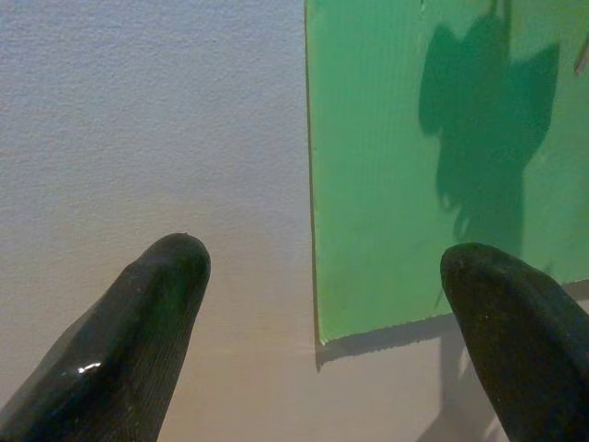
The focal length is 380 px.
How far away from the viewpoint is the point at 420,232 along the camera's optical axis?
0.241 meters

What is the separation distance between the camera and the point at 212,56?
17.0cm

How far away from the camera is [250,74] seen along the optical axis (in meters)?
0.178

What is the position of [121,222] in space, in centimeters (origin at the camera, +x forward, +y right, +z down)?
(20.5, -9.7, 0.1)

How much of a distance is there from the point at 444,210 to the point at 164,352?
0.203 meters

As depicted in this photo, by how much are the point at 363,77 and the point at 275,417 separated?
0.297 m

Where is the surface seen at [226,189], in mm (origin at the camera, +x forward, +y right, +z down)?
(209, -39, -17)

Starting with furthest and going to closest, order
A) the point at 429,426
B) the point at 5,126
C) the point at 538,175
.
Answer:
the point at 429,426 → the point at 538,175 → the point at 5,126

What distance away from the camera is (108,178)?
0.620ft

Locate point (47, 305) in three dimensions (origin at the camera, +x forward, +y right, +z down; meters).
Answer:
(0.223, -0.150, 0.051)

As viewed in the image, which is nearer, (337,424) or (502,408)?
(502,408)

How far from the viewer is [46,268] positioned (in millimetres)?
209

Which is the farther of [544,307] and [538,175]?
[538,175]

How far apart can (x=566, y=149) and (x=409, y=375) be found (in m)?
0.233

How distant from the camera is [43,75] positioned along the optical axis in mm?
159

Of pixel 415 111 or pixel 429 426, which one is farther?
pixel 429 426

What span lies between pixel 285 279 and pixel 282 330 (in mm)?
48

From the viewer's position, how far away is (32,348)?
0.238 metres

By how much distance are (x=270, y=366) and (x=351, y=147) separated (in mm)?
187

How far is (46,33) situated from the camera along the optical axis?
0.152 meters

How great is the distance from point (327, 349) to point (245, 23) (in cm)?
23.7

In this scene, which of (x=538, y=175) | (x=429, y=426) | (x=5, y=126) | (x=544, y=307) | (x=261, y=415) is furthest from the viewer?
(x=429, y=426)

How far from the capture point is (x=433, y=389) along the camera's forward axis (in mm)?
380
